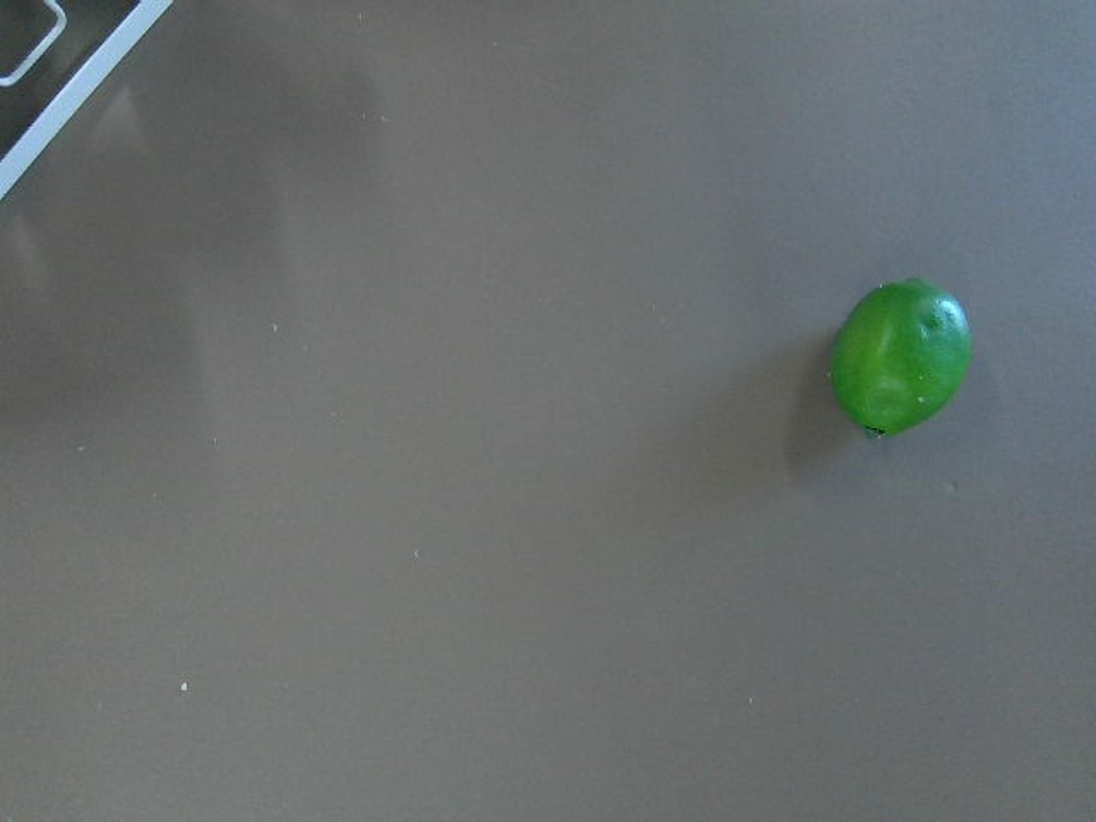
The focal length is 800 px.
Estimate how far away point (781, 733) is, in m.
0.361
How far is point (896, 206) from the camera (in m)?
0.393
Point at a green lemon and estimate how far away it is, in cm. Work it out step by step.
Position in the image: (899, 360)
Endpoints: (845, 410), (955, 300)
Span in the image = sqrt((955 - 845)**2 + (410 - 300)**2) = 156 px
Real span ~ 6.7 cm
Depth = focal length * real span / span in the image = 800 * 6.7 / 156 = 34.4 cm
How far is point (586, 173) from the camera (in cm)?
39.1
